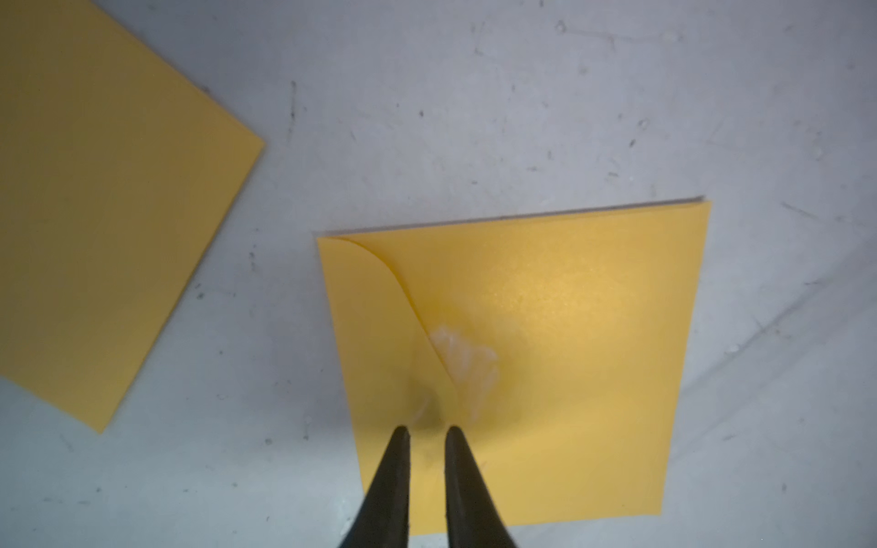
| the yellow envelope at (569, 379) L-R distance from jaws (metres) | 0.05 to the right |
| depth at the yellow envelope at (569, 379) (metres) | 0.10 |
